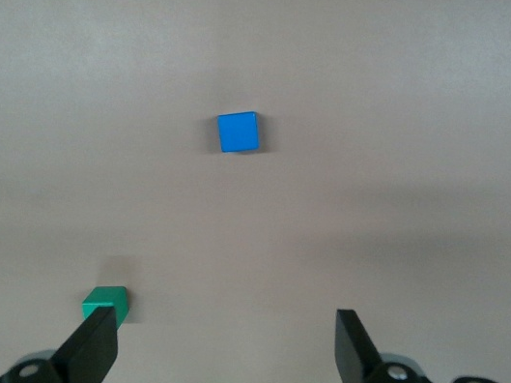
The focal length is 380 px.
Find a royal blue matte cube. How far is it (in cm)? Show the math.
Position in the image: (238, 128)
Opposite edges: (236, 113), (240, 151)
Size in the image = sqrt((240 - 236)**2 + (151 - 113)**2) = 38 px
True size ~ 5.1 cm
Depth = focal length * true size / size in the image = 380 * 5.1 / 38 = 51.0 cm
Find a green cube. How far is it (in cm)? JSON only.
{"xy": [102, 296], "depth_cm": 56.7}
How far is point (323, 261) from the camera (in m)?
0.579
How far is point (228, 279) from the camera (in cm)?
58.8
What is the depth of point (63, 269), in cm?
58.9
